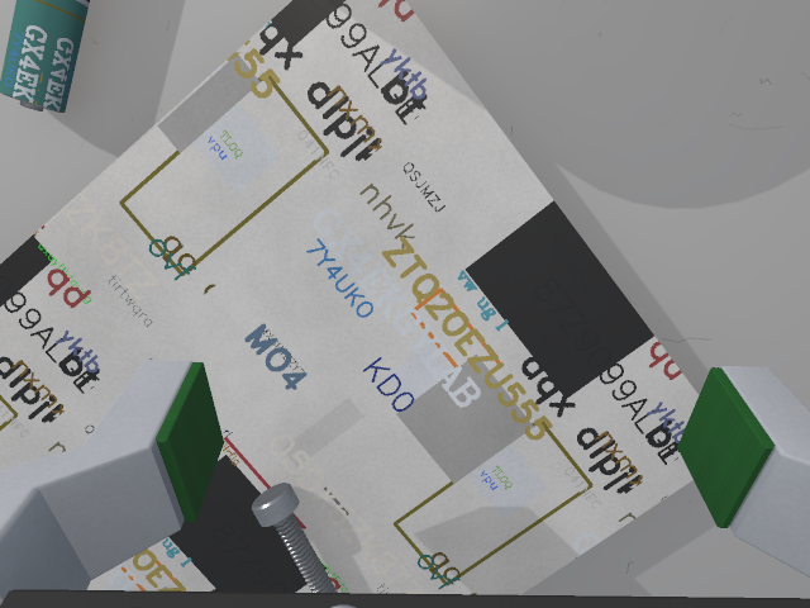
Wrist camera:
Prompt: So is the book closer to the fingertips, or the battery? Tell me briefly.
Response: Closer one's the book.

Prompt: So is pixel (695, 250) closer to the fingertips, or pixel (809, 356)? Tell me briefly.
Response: Closer one's pixel (695, 250).

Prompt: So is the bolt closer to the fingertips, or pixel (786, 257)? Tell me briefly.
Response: Closer one's the bolt.

